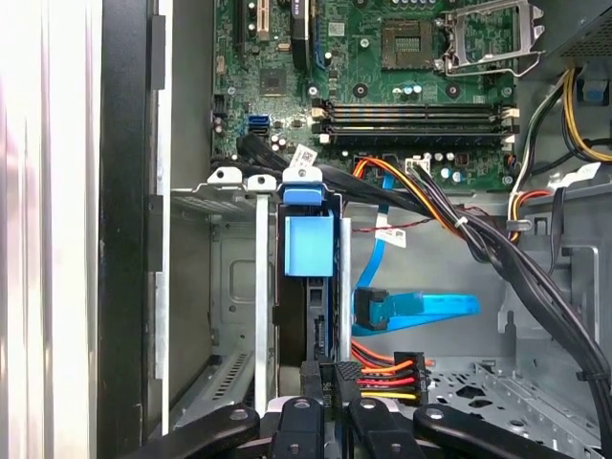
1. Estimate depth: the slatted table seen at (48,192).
331 mm
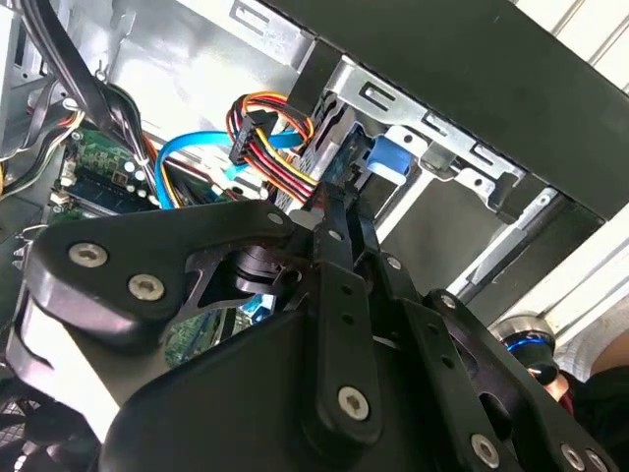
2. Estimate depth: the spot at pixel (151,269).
73 mm
